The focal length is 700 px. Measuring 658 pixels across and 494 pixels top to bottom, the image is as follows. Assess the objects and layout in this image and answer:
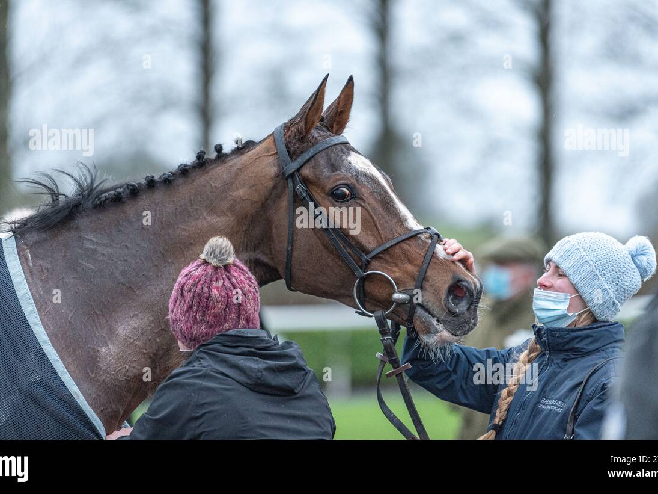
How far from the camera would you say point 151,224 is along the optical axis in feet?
8.67

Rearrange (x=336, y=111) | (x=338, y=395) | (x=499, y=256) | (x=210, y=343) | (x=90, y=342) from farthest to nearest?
(x=338, y=395) → (x=499, y=256) → (x=336, y=111) → (x=90, y=342) → (x=210, y=343)

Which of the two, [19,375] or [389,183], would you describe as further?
[389,183]

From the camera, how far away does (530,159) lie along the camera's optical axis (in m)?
12.4

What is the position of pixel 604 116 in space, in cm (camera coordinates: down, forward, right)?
(-209, 1119, 442)

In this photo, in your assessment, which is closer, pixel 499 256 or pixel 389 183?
pixel 389 183

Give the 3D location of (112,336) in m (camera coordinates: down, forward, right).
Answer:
(0.32, 2.48, -0.77)

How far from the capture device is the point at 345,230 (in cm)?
274

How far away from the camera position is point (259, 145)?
9.37ft

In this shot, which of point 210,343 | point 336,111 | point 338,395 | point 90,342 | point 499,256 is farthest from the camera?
point 338,395

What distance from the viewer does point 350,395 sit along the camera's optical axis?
1177cm

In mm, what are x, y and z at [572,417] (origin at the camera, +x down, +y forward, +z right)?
(547, 2245, 783)

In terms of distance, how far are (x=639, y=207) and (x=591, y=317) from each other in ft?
30.8

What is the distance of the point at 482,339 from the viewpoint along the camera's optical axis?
4.76 meters

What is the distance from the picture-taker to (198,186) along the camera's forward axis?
8.97 ft

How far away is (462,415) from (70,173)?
3116 mm

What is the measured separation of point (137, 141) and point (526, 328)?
7.64 metres

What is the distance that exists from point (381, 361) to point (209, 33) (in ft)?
32.8

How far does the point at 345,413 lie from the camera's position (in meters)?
9.70

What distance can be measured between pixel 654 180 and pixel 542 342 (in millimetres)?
9559

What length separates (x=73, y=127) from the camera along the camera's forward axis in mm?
9074

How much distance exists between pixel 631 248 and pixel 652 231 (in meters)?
9.59

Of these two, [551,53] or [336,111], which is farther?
[551,53]
